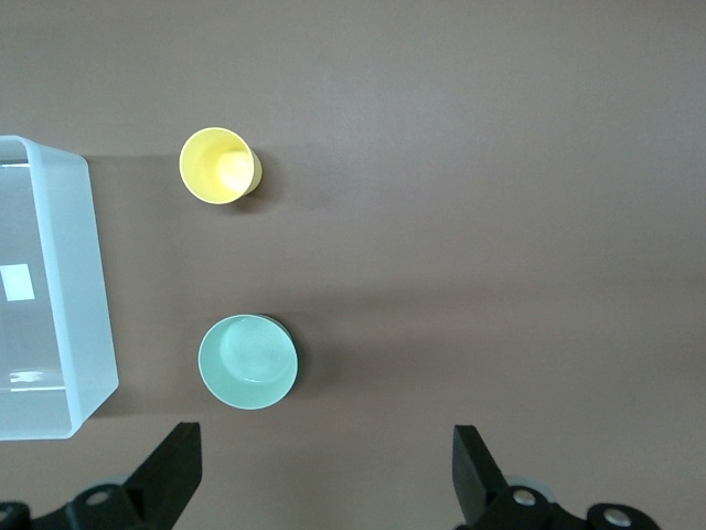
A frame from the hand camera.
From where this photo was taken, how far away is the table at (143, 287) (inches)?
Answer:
21.7
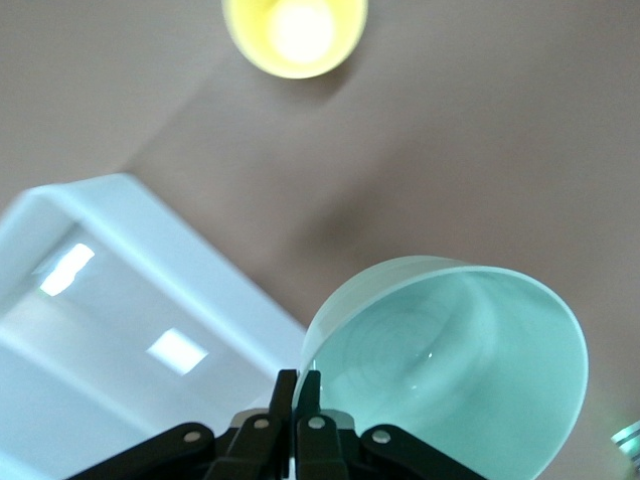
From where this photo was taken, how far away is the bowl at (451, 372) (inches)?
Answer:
8.0
